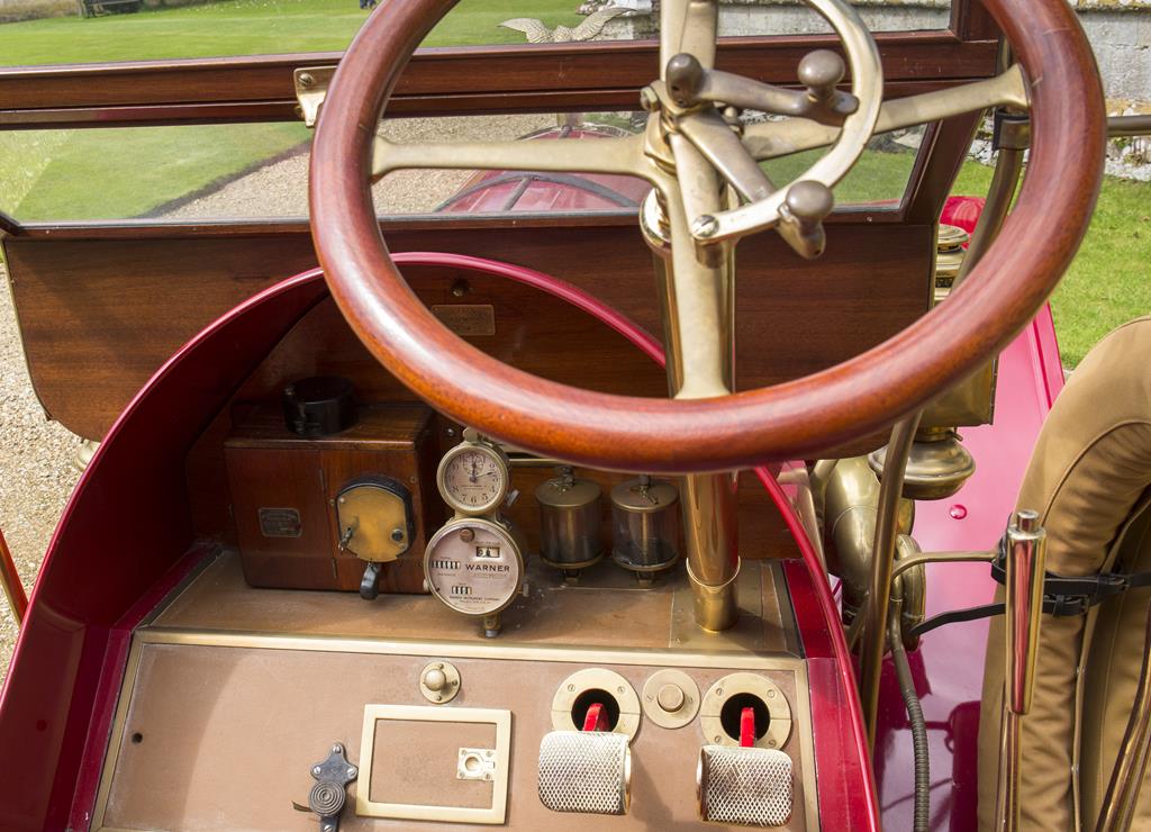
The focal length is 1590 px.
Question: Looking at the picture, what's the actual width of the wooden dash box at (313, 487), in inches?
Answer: Around 7.6 inches.

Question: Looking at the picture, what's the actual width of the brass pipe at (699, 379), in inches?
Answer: Around 1.7 inches.

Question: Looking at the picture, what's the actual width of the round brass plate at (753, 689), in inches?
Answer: Around 3.0 inches.

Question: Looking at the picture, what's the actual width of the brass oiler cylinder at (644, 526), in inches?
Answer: Around 2.3 inches.

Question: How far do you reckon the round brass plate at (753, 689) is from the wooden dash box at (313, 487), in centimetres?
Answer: Around 44.2 centimetres.

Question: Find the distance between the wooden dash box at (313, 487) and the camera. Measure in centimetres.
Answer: Around 145.9 centimetres.

